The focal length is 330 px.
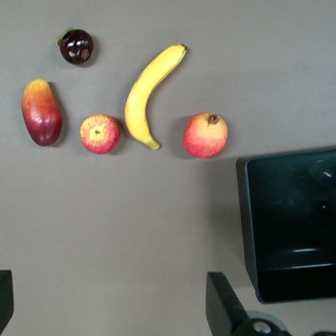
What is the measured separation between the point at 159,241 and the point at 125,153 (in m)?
0.184

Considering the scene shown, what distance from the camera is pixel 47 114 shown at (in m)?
0.560

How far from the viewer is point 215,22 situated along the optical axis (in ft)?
1.981

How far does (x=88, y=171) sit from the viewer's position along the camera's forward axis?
0.626 metres

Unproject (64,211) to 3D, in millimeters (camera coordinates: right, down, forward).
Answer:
(-204, 87, 633)

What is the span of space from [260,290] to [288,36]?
44.9 cm

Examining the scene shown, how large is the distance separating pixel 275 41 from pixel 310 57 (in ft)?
0.230

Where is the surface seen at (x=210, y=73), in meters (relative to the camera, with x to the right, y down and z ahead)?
(0.076, -0.173, 0.613)

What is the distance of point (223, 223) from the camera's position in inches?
25.34

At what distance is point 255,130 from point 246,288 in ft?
1.004

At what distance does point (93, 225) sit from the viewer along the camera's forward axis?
0.637m

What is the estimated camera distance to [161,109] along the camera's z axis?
0.617 m

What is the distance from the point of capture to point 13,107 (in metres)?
0.608

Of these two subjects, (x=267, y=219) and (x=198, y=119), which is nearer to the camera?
(x=198, y=119)

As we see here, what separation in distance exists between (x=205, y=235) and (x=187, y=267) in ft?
0.233

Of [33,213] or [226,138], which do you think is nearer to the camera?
[226,138]

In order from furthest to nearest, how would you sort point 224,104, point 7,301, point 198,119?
point 224,104
point 198,119
point 7,301

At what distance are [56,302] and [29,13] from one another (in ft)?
1.877

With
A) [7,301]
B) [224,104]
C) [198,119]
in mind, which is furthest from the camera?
[224,104]

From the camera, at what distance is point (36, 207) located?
630 mm

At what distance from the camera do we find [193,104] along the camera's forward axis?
0.618 meters

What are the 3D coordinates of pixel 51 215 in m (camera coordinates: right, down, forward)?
(-0.232, 0.096, 0.633)

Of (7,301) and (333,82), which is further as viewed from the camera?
(333,82)
